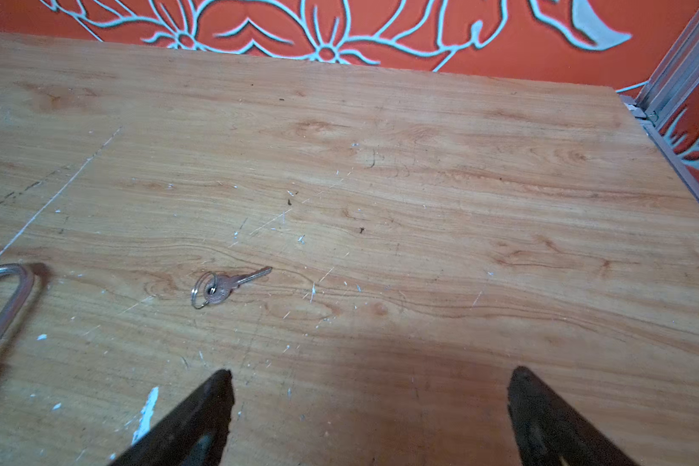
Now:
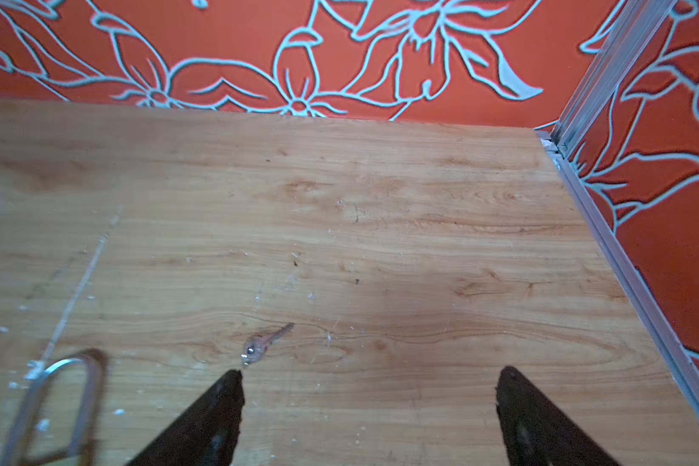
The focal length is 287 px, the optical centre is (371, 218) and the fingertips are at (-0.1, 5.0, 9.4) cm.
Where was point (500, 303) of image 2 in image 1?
[559, 280]
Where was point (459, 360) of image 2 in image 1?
[491, 347]
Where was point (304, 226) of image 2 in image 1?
[308, 166]
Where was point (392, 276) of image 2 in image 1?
[409, 230]
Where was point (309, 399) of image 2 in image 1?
[272, 363]
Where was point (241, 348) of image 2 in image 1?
[202, 286]
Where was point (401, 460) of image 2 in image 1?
out of view
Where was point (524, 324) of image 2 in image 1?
[595, 312]
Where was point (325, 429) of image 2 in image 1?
[284, 406]
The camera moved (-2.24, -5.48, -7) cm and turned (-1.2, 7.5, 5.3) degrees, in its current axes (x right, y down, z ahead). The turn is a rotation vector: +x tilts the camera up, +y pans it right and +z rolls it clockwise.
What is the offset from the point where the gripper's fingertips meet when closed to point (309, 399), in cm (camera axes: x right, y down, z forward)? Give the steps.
Match in image 1: (272, 363)
Lens distortion: small
With the camera's turn undone = (272, 363) rotated by (1.2, -7.5, -5.3) degrees = (244, 374)
Disparity in x = 244 - 309 = -65 px
Pixels from centre = 244 - 371 = -127 px
Depth = (focal length * move right - pixels from centre * move ahead) / disparity = (287 * (-2.24) - (-127) * (-7)) / (-65) = (-642.88 - 889) / (-65) = -1531.88 / (-65) = 23.6 cm
Right of the camera: about -5.0 cm
Down from the camera: about 14.0 cm
Offset = (right, down, depth) - fingertips = (-5.0, 14.0, 23.6) - (-0.1, 5.0, 9.4) = (-4.9, 9.0, 14.2) cm
If I closed now, would that point be between the fingertips? no
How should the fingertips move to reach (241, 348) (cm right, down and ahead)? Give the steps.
Match in image 1: (202, 286)
Lens distortion: small
With the camera's turn undone = (202, 286) rotated by (1.2, -7.5, -5.3) degrees = (156, 304)
Disparity in x = 156 - 241 = -85 px
Pixels from centre = 156 - 371 = -215 px
Depth = (focal length * move right - pixels from centre * move ahead) / disparity = (287 * (-2.24) - (-215) * (-7)) / (-85) = (-642.88 - 1505) / (-85) = -2147.88 / (-85) = 25.3 cm
Right of the camera: about -11.4 cm
Down from the camera: about 10.7 cm
Offset = (right, down, depth) - fingertips = (-11.4, 10.7, 25.3) - (-0.1, 5.0, 9.4) = (-11.3, 5.7, 15.9) cm
If I closed now, would that point be between the fingertips? no
